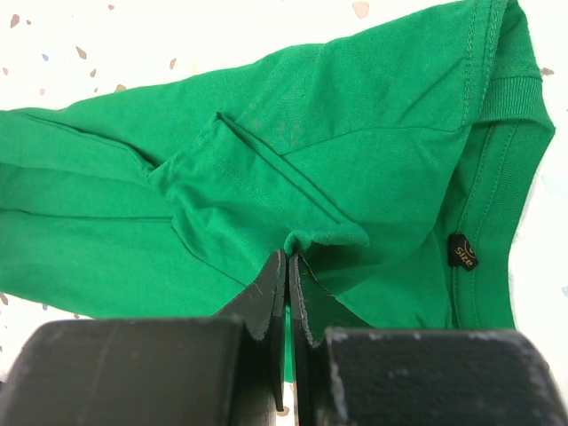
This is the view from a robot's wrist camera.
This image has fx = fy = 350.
1. Is the point at 128,169 in front of the point at 546,78, as seen from the camera?
no
2. Could you estimate how far the point at 163,198 is from the camera? Round it. Tell me briefly.
About 27 centimeters from the camera.
3. how far away is the point at 546,78 from the point at 193,264
Round it. Tell me briefly.
About 25 centimeters, straight-line.
4. The point at 90,95 to the point at 223,104, how far? Round it. Tell me briefly.
About 15 centimeters, straight-line.
5. Between the point at 128,169 and the point at 276,266, how far is it? Round it. Tell me briefly.
Approximately 20 centimeters.
6. In this image, is the point at 90,95 over 60 centimeters away from the camera?
no
7. Looking at this photo, is the point at 223,104 or the point at 193,264 farther from where the picture was taken? Answer in a sentence.
The farther one is the point at 193,264.
8. Quick sanity check: the point at 276,266 more than 30 centimeters out from the camera?
no
